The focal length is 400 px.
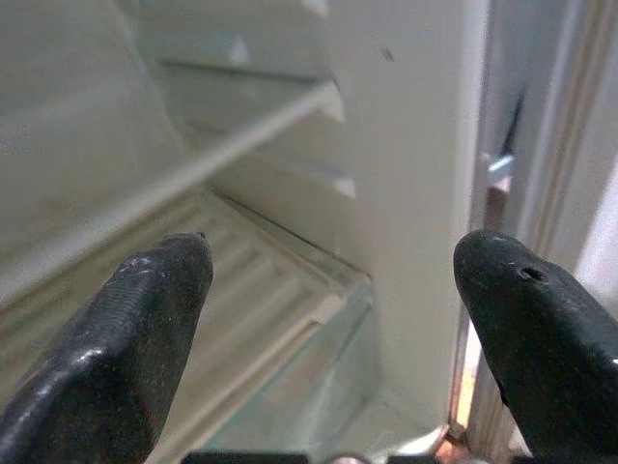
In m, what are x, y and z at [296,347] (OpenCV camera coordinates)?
(-0.013, 0.102, 0.338)

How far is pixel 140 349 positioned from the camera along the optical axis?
62 mm

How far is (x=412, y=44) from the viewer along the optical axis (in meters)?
0.192

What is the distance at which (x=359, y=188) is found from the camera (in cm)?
28.4

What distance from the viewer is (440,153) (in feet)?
0.728

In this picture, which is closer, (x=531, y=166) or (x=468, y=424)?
(x=531, y=166)

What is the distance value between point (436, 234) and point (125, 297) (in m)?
0.228

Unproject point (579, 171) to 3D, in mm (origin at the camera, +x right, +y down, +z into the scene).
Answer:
(131, -28, 189)

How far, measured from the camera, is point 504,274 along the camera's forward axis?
7.8 centimetres

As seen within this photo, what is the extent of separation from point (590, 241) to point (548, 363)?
0.171 meters

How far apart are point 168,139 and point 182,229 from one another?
11.8 cm

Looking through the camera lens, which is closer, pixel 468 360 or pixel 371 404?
pixel 468 360

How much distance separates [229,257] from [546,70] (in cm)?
27.7

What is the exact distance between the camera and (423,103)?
0.209 meters

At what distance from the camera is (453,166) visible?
0.731 feet

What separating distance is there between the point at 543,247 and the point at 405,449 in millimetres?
314

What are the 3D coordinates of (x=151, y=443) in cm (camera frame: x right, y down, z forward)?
(-2.9, 3.9, 7.0)

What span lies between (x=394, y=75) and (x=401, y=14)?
3.1 cm

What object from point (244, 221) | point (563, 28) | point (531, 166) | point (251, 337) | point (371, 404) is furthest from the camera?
point (371, 404)

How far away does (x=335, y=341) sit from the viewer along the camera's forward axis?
384 millimetres

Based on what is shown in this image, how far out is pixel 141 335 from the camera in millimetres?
63

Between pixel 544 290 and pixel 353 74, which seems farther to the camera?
pixel 353 74

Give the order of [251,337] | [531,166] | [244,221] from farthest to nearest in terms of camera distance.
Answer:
[244,221] → [251,337] → [531,166]
